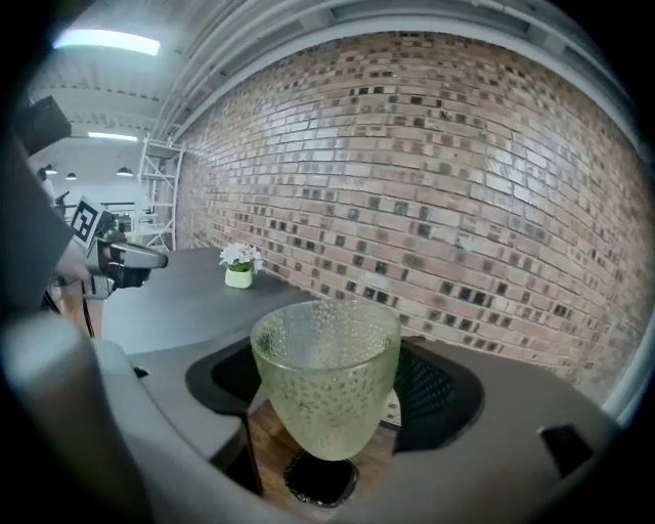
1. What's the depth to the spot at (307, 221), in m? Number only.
0.72
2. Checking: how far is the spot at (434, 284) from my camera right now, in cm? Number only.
51
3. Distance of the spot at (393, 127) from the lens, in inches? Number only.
19
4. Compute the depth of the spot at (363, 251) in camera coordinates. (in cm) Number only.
62
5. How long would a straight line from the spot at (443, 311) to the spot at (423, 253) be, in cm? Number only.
25
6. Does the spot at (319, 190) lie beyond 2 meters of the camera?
no
